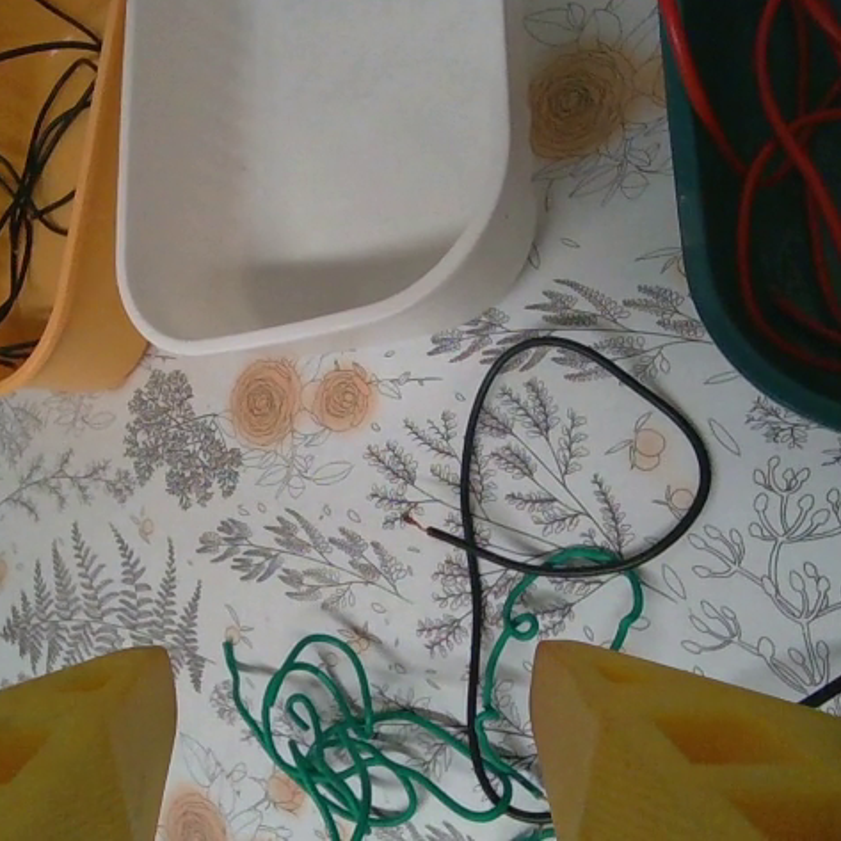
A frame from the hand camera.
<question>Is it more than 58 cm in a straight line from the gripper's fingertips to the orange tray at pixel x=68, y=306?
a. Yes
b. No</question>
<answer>b</answer>
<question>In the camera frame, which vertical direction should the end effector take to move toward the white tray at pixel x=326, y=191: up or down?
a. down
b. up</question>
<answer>b</answer>
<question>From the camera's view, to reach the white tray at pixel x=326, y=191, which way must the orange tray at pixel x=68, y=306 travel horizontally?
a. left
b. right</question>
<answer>b</answer>
